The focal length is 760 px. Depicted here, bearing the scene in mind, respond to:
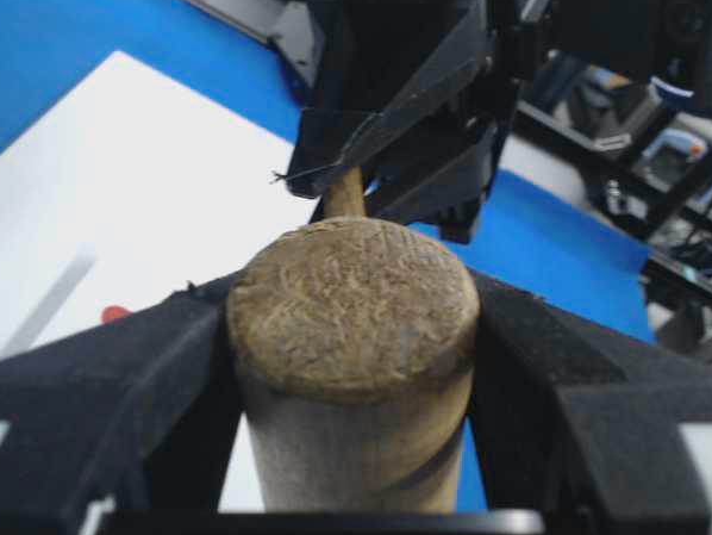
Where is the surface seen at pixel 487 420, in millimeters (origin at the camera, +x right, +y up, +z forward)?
(23, -27, 133)

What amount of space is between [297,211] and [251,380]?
0.44m

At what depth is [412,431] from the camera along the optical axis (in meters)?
0.12

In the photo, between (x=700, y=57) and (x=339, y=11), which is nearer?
(x=339, y=11)

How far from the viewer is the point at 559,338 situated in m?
0.11

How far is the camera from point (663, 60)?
0.935 feet

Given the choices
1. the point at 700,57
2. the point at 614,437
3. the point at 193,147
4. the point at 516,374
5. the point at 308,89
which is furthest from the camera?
the point at 308,89

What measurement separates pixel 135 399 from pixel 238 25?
0.65 m

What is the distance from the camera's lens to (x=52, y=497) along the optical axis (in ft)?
0.29

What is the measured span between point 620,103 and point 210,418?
261.7 cm

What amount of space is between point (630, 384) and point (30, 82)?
1.677ft

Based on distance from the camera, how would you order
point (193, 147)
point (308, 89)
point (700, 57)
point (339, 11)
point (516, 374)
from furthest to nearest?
point (308, 89), point (193, 147), point (700, 57), point (339, 11), point (516, 374)

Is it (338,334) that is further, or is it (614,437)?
(338,334)

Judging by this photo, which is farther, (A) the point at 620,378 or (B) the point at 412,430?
(B) the point at 412,430

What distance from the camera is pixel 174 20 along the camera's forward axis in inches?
25.80

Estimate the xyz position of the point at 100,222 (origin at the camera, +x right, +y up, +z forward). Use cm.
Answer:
(-15.4, 2.7, 45.7)

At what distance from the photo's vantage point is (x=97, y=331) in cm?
11.5

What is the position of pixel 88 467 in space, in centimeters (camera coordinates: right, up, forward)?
(-3.1, -2.3, 8.9)

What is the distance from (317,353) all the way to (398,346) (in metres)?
0.01

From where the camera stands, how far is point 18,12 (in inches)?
21.95

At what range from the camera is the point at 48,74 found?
528 millimetres

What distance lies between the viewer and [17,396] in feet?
0.30

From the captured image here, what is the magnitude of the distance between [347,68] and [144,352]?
0.444 ft
